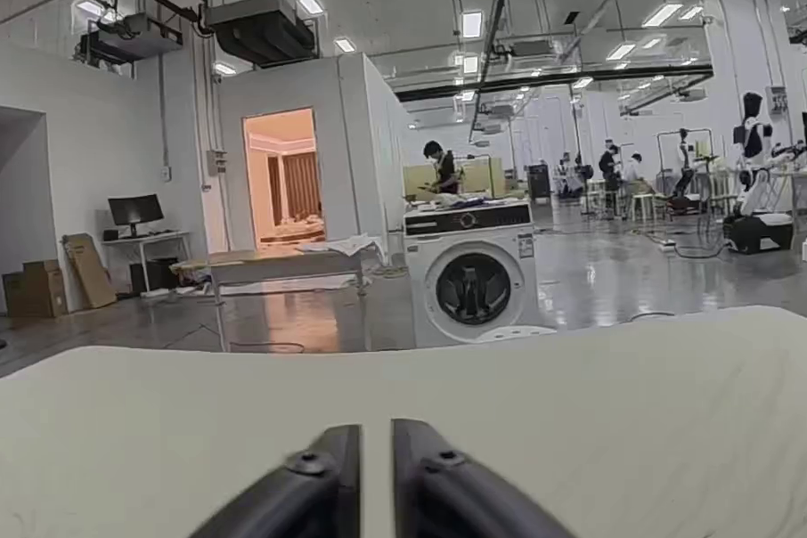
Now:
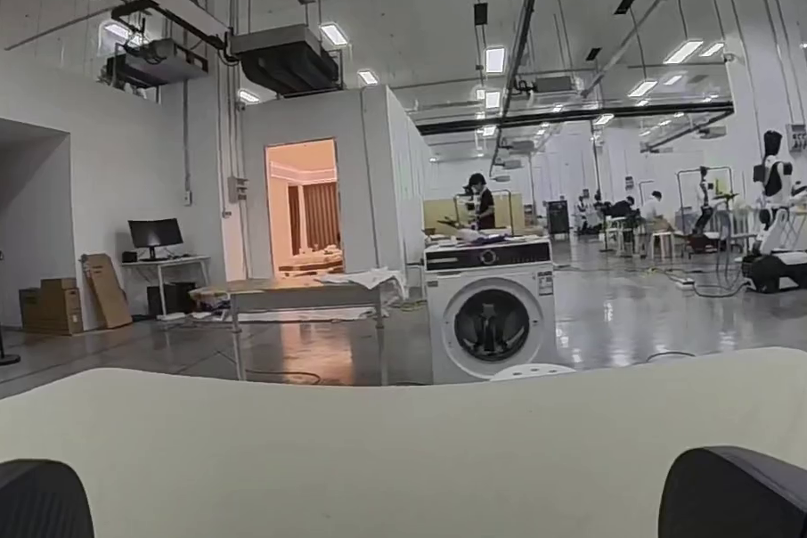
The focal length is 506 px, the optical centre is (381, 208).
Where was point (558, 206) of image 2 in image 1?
[539, 170]
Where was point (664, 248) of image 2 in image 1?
[645, 211]
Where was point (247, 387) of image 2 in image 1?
[229, 359]
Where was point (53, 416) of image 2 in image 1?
[32, 397]
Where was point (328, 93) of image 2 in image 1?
[304, 62]
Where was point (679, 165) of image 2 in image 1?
[658, 127]
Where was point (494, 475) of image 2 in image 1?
[476, 437]
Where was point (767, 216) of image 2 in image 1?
[747, 178]
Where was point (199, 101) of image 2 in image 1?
[175, 76]
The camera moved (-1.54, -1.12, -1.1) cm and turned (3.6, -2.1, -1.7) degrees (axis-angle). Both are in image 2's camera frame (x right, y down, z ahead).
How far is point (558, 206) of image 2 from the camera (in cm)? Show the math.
In image 1: (539, 170)
Lens distortion: small
With the camera's turn undone = (539, 170) rotated by (-3.6, 2.1, 1.7) degrees = (560, 207)
Disparity in x = 560 - 558 = 2 px, too small to triangulate
Depth by eye ≈ 790.8 cm
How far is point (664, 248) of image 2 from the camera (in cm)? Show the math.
In image 1: (645, 211)
Lens distortion: too large to triangulate
Depth by eye ≈ 752.5 cm
